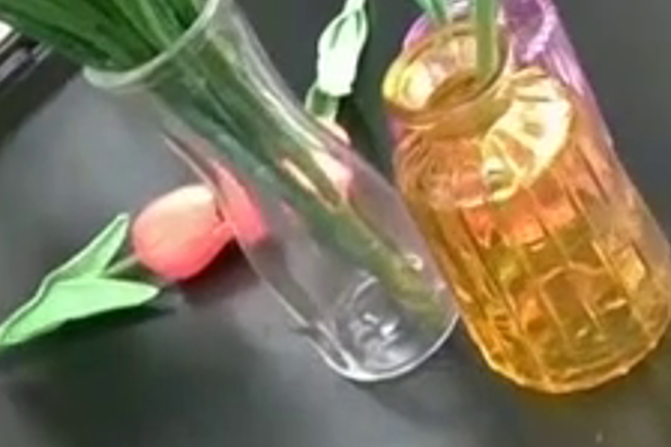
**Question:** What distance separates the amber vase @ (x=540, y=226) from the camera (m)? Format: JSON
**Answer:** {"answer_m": 0.254}

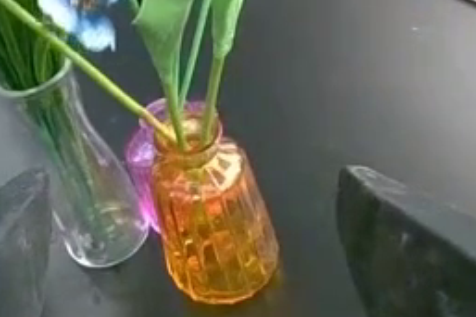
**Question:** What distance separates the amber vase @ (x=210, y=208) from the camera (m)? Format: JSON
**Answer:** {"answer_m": 0.311}

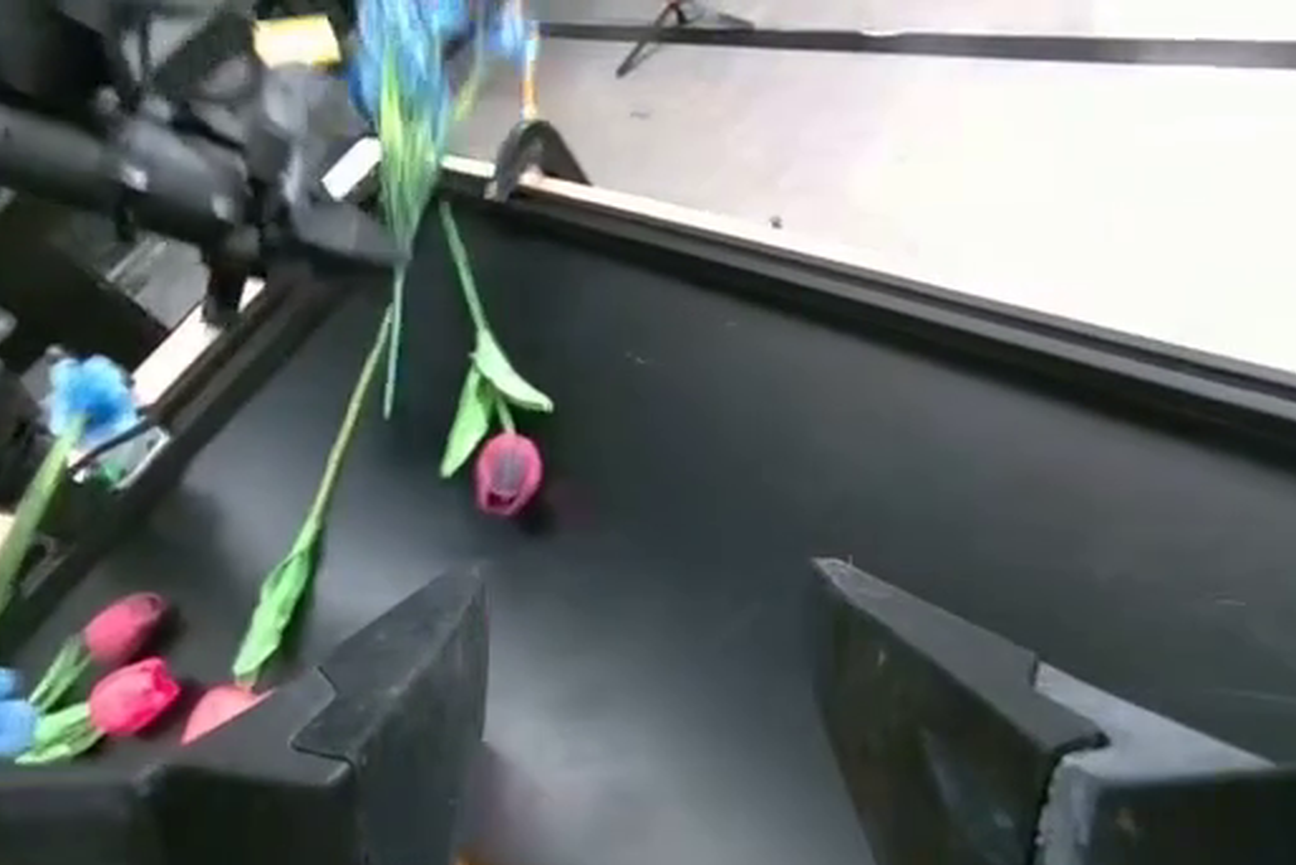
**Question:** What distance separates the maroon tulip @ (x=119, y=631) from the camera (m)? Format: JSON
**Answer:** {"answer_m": 0.497}

